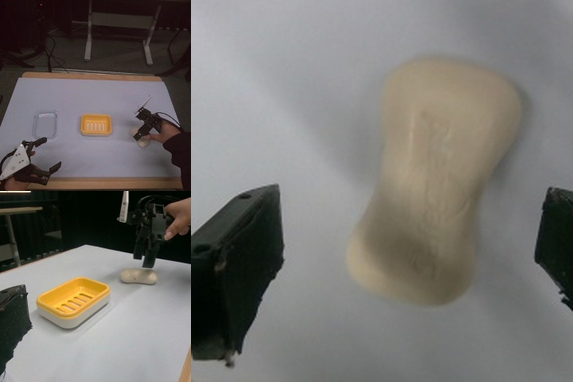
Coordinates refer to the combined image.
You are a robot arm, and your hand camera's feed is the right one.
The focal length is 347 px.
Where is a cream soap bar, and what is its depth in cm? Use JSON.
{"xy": [436, 180], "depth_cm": 11.7}
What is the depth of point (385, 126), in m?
0.126
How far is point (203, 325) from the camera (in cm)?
6.7
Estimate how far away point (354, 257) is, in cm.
13.7
